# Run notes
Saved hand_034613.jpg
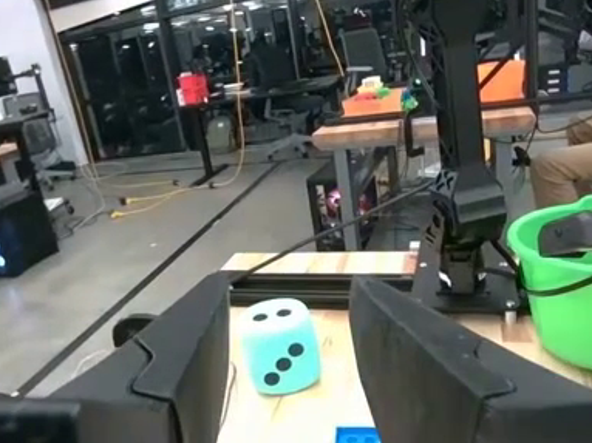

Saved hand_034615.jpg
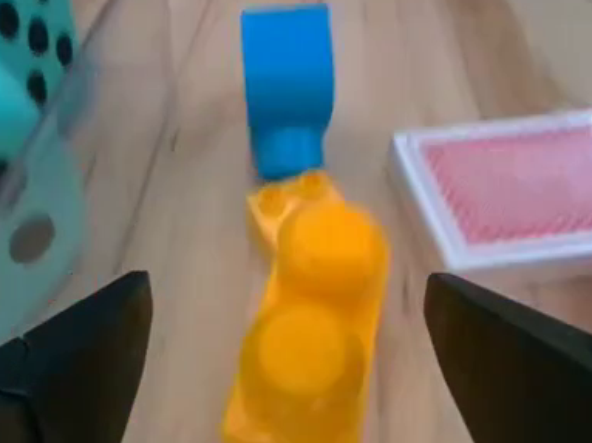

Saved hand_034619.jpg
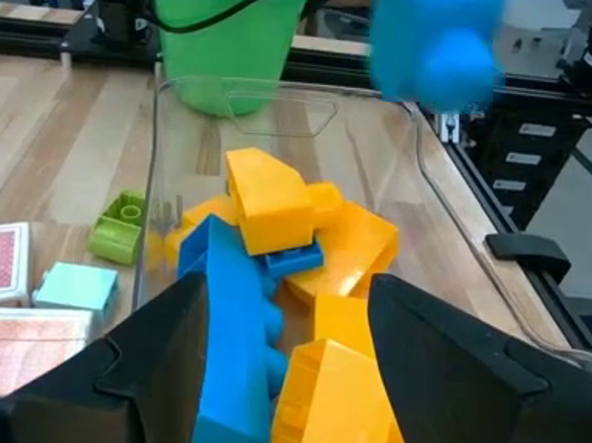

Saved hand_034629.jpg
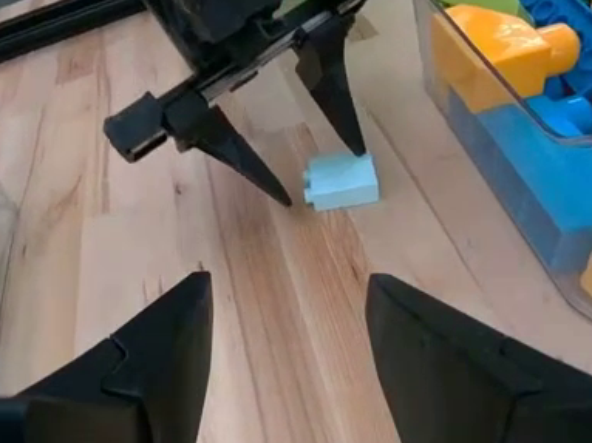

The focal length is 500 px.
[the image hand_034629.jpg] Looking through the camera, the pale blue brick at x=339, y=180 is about 31 cm away.
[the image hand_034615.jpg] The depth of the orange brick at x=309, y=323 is 11 cm.
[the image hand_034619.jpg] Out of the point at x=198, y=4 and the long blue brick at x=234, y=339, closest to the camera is the long blue brick at x=234, y=339.
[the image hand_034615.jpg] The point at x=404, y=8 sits 31 cm from the camera.
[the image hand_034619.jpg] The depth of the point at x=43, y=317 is 26 cm.
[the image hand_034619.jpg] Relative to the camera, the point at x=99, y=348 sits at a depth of 7 cm.
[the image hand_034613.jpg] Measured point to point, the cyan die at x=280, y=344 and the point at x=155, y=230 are 351 cm apart.
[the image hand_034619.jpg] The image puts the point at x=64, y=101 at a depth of 49 cm.
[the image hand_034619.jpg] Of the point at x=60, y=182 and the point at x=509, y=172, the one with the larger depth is the point at x=509, y=172.
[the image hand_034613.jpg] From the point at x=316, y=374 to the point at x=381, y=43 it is 425 cm.
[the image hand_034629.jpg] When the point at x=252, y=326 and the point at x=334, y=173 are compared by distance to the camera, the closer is the point at x=252, y=326.
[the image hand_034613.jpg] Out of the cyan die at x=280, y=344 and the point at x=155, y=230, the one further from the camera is the point at x=155, y=230.
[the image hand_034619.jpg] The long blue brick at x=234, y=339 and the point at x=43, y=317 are 11 cm apart.
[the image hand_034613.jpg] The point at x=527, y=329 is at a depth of 61 cm.
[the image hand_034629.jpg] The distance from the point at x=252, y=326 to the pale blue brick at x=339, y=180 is 10 cm.
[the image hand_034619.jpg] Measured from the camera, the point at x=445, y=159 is 52 cm away.
